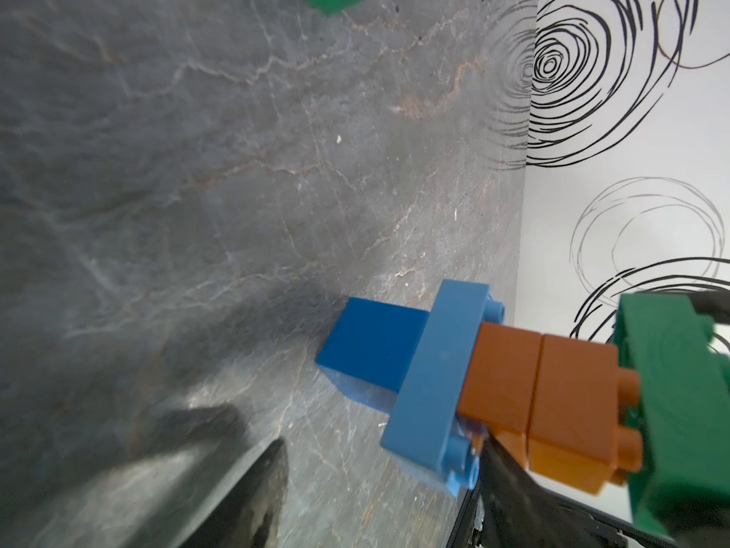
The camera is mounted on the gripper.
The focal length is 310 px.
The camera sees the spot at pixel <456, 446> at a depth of 8.6 centimetres.
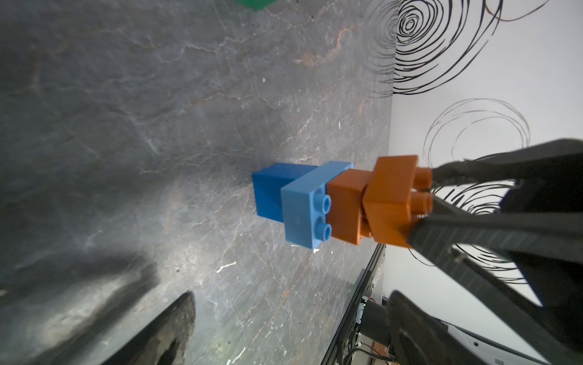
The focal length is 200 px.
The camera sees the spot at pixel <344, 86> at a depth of 26.3 centimetres.
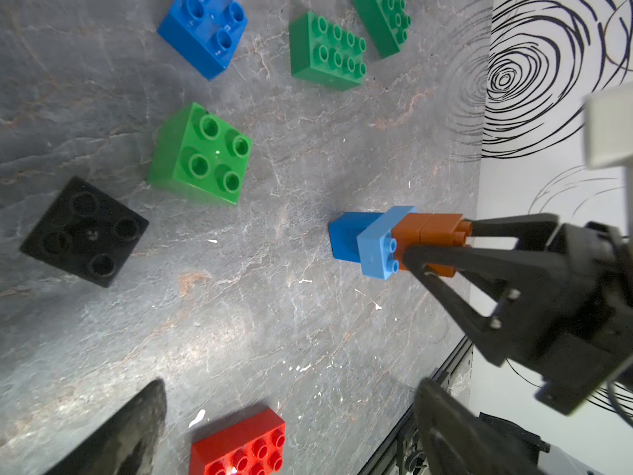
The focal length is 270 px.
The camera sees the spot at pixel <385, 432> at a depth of 37.3 centimetres.
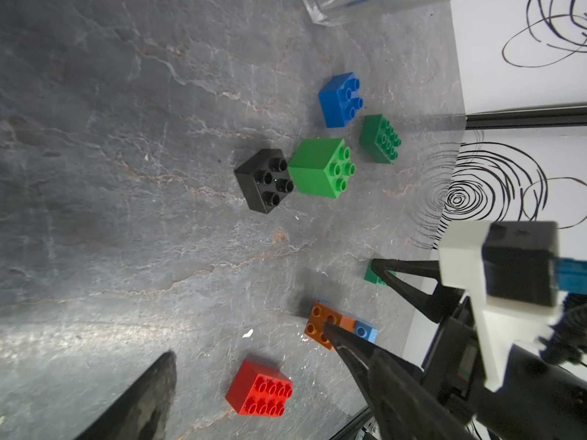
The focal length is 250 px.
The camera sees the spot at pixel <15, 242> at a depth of 9.0 centimetres.
